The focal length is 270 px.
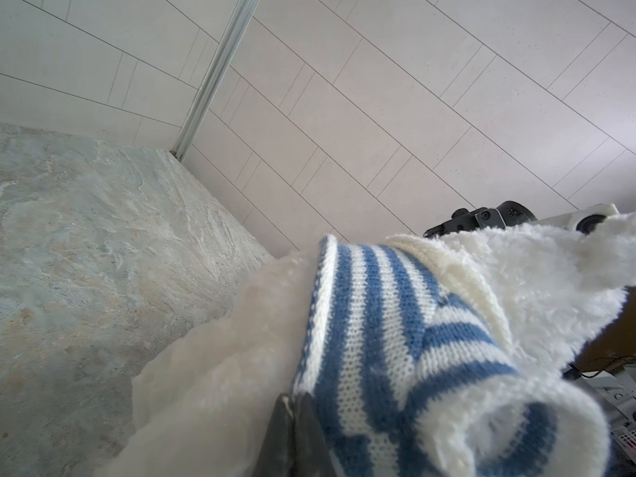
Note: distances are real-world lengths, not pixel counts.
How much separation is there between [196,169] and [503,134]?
851mm

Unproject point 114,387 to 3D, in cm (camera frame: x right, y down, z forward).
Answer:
(-23.7, 16.2, 27.9)

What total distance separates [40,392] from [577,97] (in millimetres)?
985

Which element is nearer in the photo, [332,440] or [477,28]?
[332,440]

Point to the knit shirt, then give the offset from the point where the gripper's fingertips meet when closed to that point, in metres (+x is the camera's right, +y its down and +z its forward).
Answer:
(378, 330), offset (0.032, -0.024, 0.008)

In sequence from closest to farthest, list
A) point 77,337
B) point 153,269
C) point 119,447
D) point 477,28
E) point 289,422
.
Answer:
point 289,422
point 119,447
point 77,337
point 153,269
point 477,28

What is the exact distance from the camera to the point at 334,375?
0.092m

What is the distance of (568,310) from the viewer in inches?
5.86

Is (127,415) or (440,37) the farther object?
(440,37)

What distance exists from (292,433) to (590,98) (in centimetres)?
83.8

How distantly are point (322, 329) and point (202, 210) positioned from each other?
67.6 cm

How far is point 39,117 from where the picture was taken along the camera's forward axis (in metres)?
0.508

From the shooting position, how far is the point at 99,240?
0.408 metres

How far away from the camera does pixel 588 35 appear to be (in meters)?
0.605

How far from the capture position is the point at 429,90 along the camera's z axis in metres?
0.682

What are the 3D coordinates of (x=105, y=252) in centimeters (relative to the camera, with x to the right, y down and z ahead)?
(-34.4, 2.1, 39.9)

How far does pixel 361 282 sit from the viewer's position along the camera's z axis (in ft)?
0.358

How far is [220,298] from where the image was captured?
50.1 centimetres
